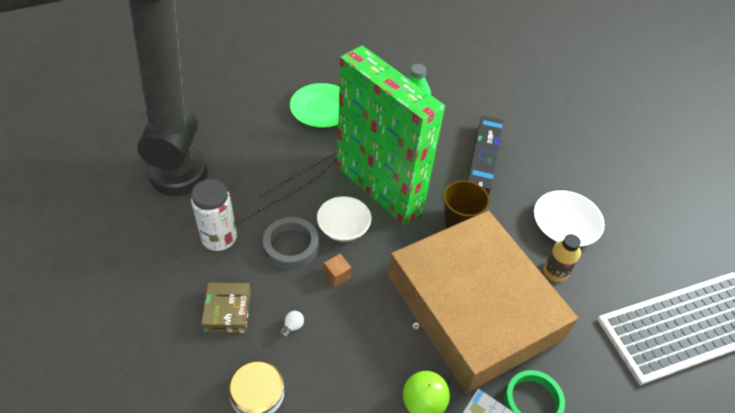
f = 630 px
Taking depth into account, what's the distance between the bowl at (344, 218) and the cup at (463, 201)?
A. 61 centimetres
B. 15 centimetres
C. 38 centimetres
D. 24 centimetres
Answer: D
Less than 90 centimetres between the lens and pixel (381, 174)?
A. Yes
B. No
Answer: B
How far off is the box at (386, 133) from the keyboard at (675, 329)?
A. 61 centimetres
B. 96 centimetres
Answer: A
